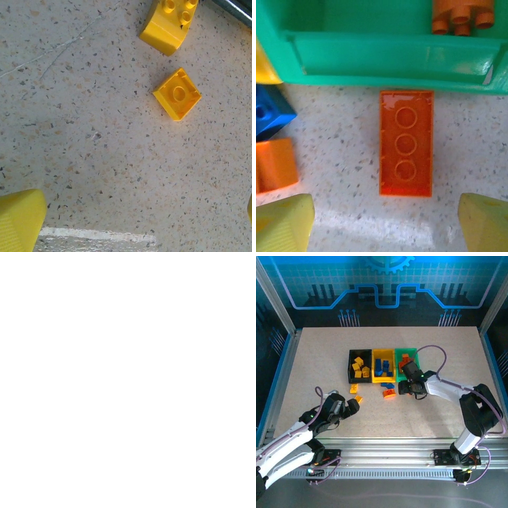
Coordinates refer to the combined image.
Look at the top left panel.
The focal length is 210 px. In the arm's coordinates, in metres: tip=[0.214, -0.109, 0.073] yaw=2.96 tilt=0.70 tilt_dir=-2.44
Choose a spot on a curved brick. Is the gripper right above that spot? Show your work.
Curved brick: at (169, 23)
Spot straight below the gripper: (105, 176)
Gap right in the image ≈ 0.043 m
Gap up in the image ≈ 0.115 m
Image right, in the arm's axes = (cos(yaw), sin(yaw)) = (cos(2.96), sin(2.96)) = (-0.984, 0.181)
Image up, in the arm's axes = (-sin(yaw), cos(yaw)) = (-0.181, -0.984)
Move = gap right * image right + gap up * image up = 0.043 * (-0.984, 0.181) + 0.115 * (-0.181, -0.984) = (-0.063, -0.105) m
New position = tip + move = (0.214, -0.109) + (-0.063, -0.105) = (0.151, -0.214) m
Distance to move = sqrt((-0.063)^2 + (-0.105)^2) = 0.122 m
Lined up (within 0.02 m)? 0.122 >= 0.02, so no
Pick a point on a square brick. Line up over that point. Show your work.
Square brick: at (177, 94)
Spot straight below the gripper: (105, 176)
Gap right in the image ≈ 0.056 m
Gap up in the image ≈ 0.063 m
Image right, in the arm's axes = (cos(yaw), sin(yaw)) = (cos(2.96), sin(2.96)) = (-0.984, 0.181)
Image up, in the arm's axes = (-sin(yaw), cos(yaw)) = (-0.181, -0.984)
Move = gap right * image right + gap up * image up = 0.056 * (-0.984, 0.181) + 0.063 * (-0.181, -0.984) = (-0.067, -0.052) m
New position = tip + move = (0.214, -0.109) + (-0.067, -0.052) = (0.147, -0.161) m
Distance to move = sqrt((-0.067)^2 + (-0.052)^2) = 0.085 m
Lined up before moving (within 0.02 m)? 0.085 >= 0.02, so no
